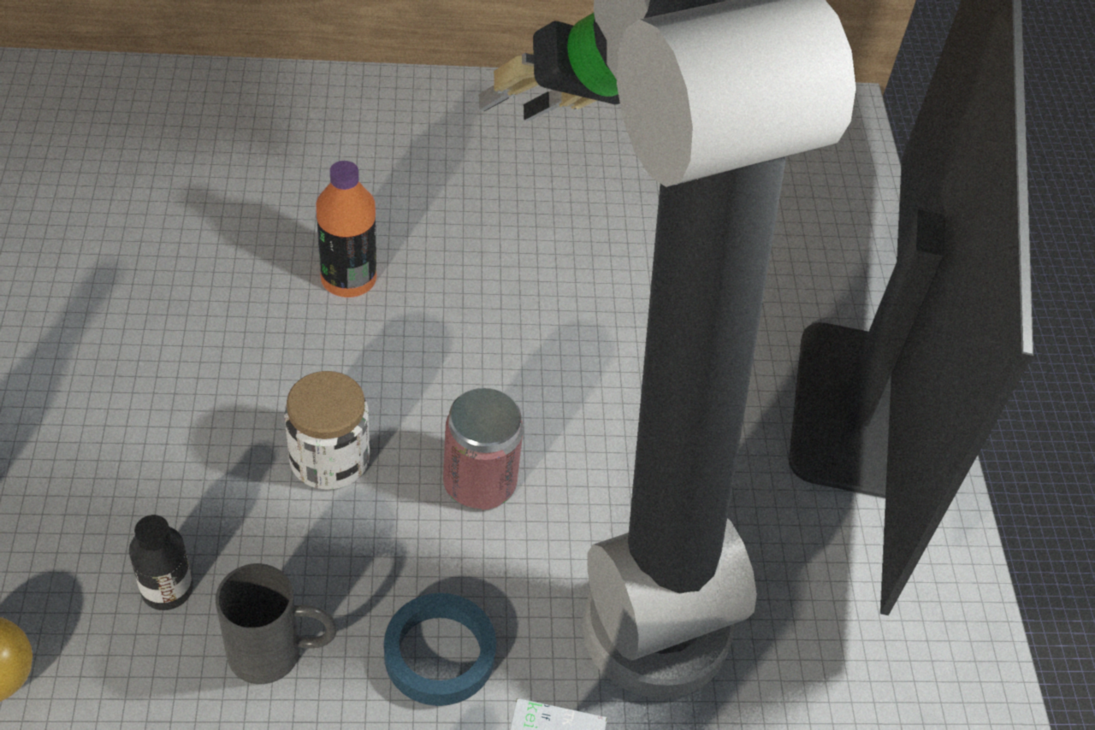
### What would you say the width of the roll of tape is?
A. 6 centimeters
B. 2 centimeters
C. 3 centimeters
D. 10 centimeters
D

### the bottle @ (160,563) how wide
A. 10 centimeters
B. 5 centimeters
B

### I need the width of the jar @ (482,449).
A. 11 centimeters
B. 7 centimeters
B

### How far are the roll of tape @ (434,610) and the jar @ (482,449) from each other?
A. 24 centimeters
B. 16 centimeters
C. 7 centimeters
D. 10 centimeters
B

